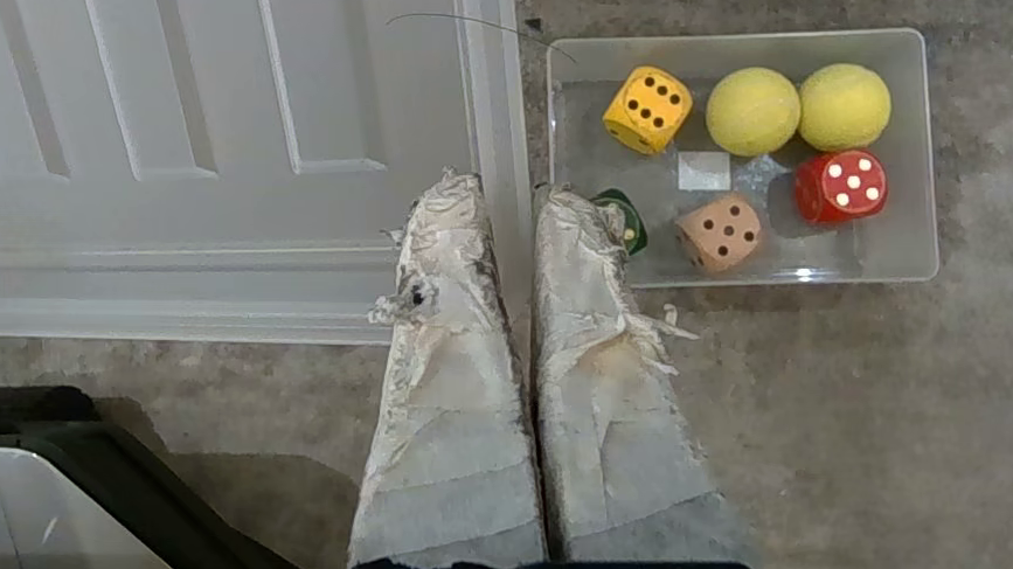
> Explaining to a person looking back at the camera: is the yellow die at (645, 116) on their left or right relative to the red die at (842, 178)?
right
> The arm sets a ruler down so it separates the red die at (842, 178) from the yellow die at (645, 116). Which side of the ruler is the yellow die at (645, 116) on in the image, left or right?
left
